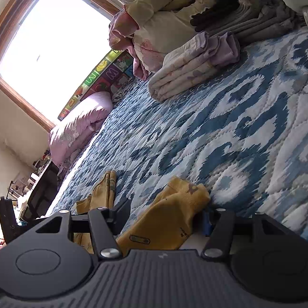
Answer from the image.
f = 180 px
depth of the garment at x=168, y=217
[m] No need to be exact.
0.12

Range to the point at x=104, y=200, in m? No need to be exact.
0.29

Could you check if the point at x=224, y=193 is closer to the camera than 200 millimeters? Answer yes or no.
Yes.

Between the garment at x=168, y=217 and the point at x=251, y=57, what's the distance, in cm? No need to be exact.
29

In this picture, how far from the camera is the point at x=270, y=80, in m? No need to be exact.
0.16

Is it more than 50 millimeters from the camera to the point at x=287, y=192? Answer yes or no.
Yes.

